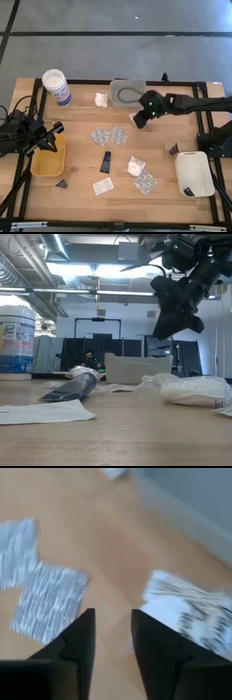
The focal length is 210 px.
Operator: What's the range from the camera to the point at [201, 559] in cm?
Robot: ~21.9 centimetres
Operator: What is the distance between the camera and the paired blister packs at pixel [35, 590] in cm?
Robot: ~24.9 centimetres
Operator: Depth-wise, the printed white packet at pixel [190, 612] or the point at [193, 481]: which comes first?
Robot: the printed white packet at pixel [190, 612]
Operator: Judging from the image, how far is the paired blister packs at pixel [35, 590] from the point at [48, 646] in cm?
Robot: ~20.1 centimetres
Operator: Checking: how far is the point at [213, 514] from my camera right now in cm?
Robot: ~22.4 centimetres
